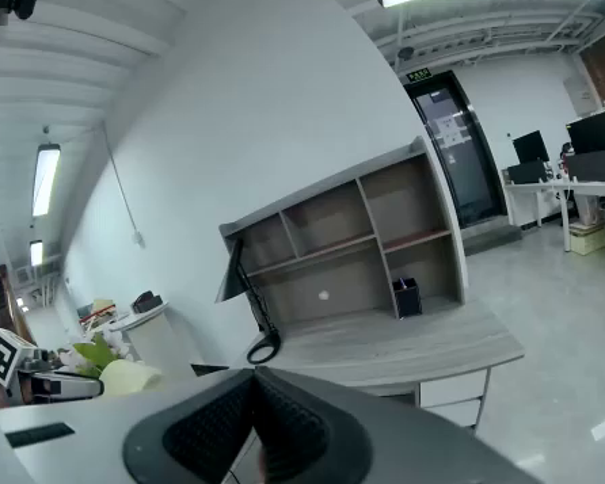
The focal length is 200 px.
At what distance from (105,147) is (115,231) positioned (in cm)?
85.7

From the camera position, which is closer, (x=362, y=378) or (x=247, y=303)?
(x=362, y=378)

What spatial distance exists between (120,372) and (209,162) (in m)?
1.105

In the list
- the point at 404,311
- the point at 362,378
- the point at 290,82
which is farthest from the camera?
the point at 290,82

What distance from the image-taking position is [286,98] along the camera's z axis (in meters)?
0.866

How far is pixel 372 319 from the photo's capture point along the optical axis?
82.4 cm

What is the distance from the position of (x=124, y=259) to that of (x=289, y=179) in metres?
1.830

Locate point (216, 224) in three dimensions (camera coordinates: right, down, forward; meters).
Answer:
(-0.488, -0.110, 1.108)

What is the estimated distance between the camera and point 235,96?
0.934m

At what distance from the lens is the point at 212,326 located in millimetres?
1302

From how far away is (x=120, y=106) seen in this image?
1203 mm

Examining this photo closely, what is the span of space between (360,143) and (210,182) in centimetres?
78.6

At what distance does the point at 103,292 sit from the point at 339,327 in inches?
116.23

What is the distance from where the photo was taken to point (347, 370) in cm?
56.2

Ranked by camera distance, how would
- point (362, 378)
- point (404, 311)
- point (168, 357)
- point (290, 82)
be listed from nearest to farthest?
point (362, 378)
point (404, 311)
point (290, 82)
point (168, 357)

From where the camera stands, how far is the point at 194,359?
148.0 centimetres

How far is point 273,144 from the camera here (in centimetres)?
92.2

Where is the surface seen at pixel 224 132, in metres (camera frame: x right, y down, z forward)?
(-0.389, -0.597, 0.987)

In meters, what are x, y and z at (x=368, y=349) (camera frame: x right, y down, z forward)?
(0.234, 0.352, 0.639)

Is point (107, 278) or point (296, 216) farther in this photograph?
point (107, 278)

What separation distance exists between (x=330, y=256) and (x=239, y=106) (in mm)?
877

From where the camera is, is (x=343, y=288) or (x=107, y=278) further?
(x=107, y=278)

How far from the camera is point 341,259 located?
0.920 m
